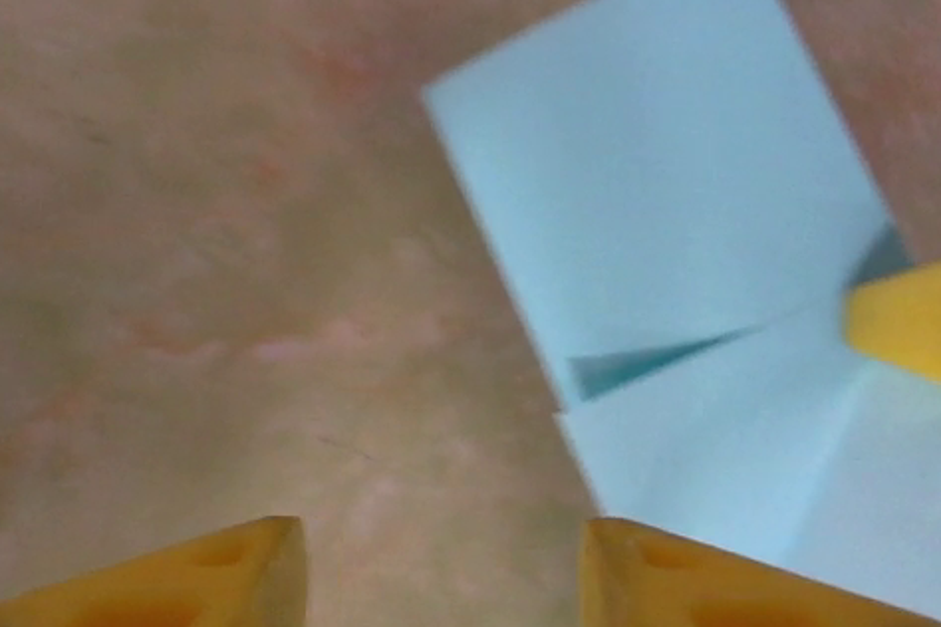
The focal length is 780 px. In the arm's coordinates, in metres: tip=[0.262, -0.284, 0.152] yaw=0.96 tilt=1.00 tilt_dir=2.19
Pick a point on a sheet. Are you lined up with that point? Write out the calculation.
Sheet: at (672, 227)
Spot straight below the gripper: (202, 553)
Offset right in the picture ≈ 0.097 m
Offset up in the picture ≈ 0.083 m
Picture right, in the arm's axes = (cos(yaw), sin(yaw)) = (cos(0.96), sin(0.96)) = (0.574, 0.819)
Picture up, in the arm's axes = (-sin(yaw), cos(yaw)) = (-0.819, 0.574)
Move = offset right × picture right + offset up × picture up = 0.097 × (0.574, 0.819) + 0.083 × (-0.819, 0.574) = (-0.012, 0.127) m
Target = tip + move = (0.262, -0.284) + (-0.012, 0.127) = (0.250, -0.157) m
Distance to move = √((-0.012)² + 0.127²) = 0.128 m
Lined up (within 0.02 m)? 0.128 ≥ 0.02, so no
